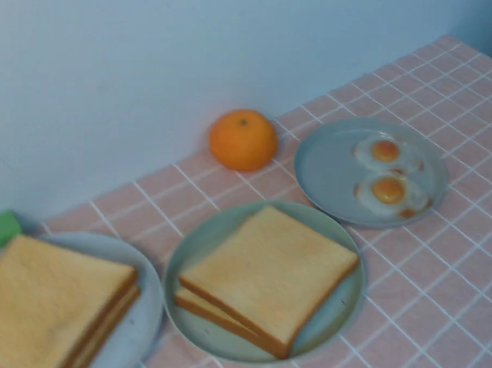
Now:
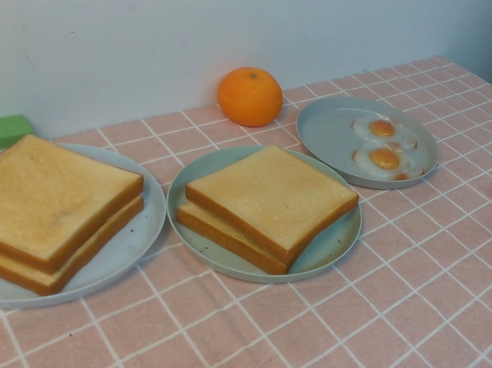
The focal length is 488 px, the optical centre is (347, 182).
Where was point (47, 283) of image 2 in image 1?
out of view
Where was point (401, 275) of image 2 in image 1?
[407, 332]
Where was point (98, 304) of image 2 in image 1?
out of view
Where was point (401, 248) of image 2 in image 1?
[407, 299]
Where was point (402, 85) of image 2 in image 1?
[406, 86]
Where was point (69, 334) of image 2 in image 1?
out of view
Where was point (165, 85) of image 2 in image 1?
[153, 145]
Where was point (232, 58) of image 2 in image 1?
[218, 104]
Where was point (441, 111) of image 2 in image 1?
[449, 112]
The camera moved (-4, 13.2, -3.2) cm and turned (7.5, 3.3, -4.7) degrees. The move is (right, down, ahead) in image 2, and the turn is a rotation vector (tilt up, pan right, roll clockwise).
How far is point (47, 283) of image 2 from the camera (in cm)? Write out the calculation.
Match in image 1: out of view, so can't triangulate
Depth ≈ 37.7 cm
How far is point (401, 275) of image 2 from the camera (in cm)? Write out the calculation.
Match in image 1: (407, 332)
Lens distortion: small
With the camera's turn undone = (407, 332) rotated by (-7.5, -3.3, 4.7) degrees = (365, 408)
Shift in y = 408 − 275 = 133 px
Pixels from centre = 408 − 182 = 226 px
Depth = (focal length × move down − pixels from centre × move ahead) ÷ shift = (488 × 13.2 − 226 × (-3.2)) ÷ 133 = (6441.6 − (-723.2)) ÷ 133 = 7164.8 ÷ 133 = 53.9 cm
